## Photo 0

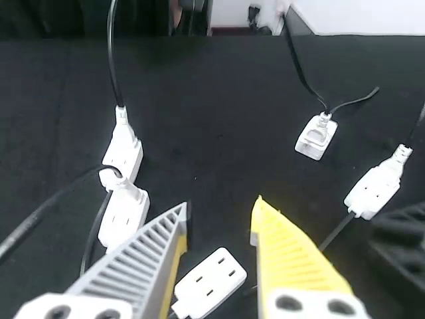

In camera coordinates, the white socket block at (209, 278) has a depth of 233 mm.
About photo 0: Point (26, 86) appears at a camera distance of 363 mm.
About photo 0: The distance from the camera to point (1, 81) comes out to 366 mm.
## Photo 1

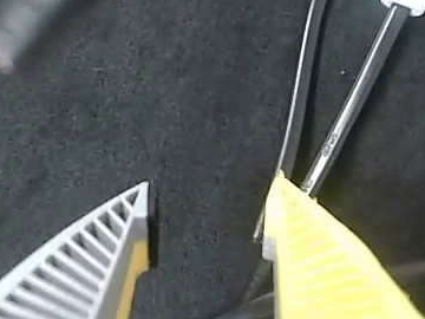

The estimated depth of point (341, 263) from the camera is 105 mm.
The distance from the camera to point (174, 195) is 152 mm.
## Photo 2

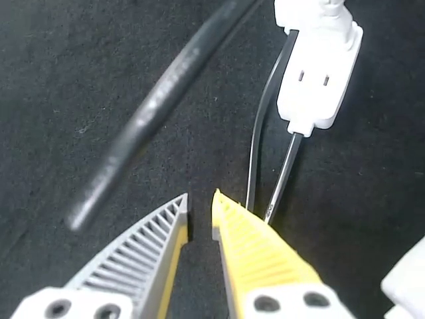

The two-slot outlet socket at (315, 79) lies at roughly 141 mm from the camera.
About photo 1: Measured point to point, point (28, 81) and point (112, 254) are 86 mm apart.
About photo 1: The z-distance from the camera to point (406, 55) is 144 mm.
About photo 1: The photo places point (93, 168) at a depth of 158 mm.
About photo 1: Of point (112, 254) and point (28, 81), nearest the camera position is point (112, 254).
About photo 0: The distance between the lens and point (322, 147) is 318 mm.
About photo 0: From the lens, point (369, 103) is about 390 mm away.
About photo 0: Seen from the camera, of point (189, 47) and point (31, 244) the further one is point (189, 47).
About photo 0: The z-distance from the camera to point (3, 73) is 376 mm.
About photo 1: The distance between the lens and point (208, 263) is 148 mm.
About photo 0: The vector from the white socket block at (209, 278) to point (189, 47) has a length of 332 mm.
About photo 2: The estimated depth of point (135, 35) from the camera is 207 mm.
